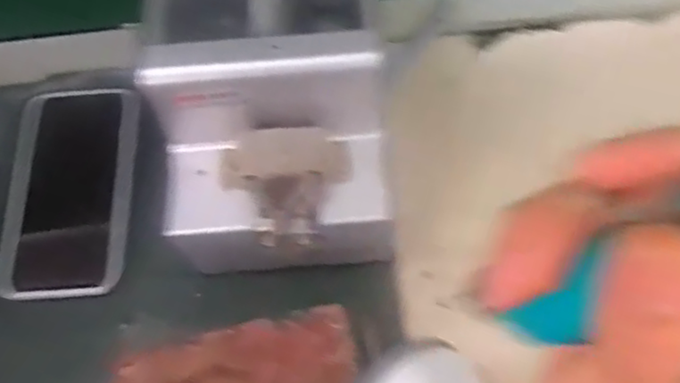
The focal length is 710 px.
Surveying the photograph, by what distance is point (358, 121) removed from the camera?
39.3 centimetres

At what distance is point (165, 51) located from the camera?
361mm

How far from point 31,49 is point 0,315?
12.51 inches

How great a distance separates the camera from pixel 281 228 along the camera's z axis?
1.302 ft

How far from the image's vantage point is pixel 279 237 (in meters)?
0.403

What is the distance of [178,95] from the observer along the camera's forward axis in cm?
36.2

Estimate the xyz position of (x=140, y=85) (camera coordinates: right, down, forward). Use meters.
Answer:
(-0.100, -0.054, 0.353)

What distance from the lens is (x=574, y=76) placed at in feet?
1.699

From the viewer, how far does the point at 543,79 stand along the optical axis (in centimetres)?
51.7

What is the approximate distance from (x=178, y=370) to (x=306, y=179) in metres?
0.125

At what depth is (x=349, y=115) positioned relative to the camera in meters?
0.388

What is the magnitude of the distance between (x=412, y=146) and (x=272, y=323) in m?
0.172

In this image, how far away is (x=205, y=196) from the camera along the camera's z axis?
401mm

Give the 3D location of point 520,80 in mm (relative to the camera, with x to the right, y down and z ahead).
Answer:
(133, -83, 515)

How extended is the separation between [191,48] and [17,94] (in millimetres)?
210

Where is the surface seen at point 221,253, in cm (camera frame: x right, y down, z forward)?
(-7.4, 3.7, 45.0)
